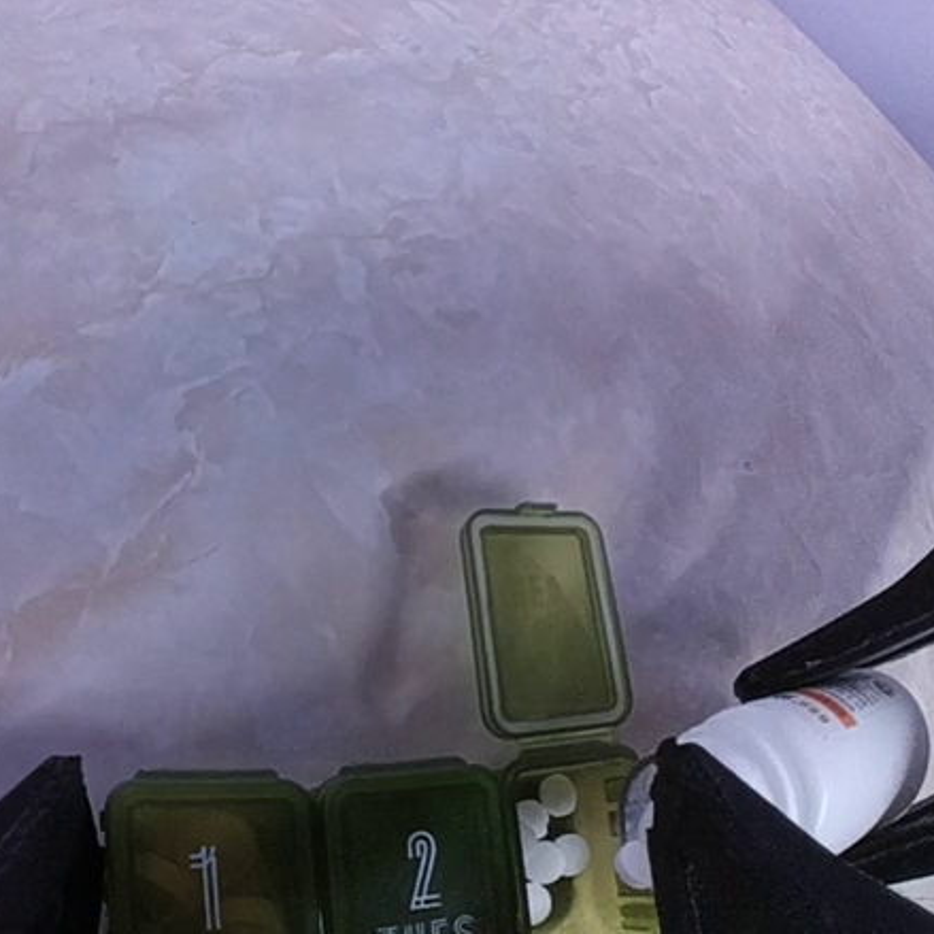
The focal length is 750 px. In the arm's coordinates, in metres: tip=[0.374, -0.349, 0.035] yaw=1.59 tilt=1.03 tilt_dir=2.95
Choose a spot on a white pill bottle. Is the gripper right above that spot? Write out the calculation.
White pill bottle: pixel (832, 752)
Spot straight below the gripper: (367, 796)
Error right in the image ≈ 0.066 m
Error up in the image ≈ -0.001 m
Image right, in the arm's axes = (cos(yaw), sin(yaw)) = (cos(1.59), sin(1.59)) = (-0.019, 1.000)
Image up, in the arm's axes = (-sin(yaw), cos(yaw)) = (-1.000, -0.019)
Move = error right × image right + error up × image up = 0.066 × (-0.019, 1.000) + (-0.001) × (-1.000, -0.019) = (0.000, 0.066) m
Goal = tip + move = (0.374, -0.349) + (0.000, 0.066) = (0.374, -0.283) m
Distance to move = √(0.000² + 0.066²) = 0.066 m
Lined up (within 0.02 m)? 0.066 ≥ 0.02, so no
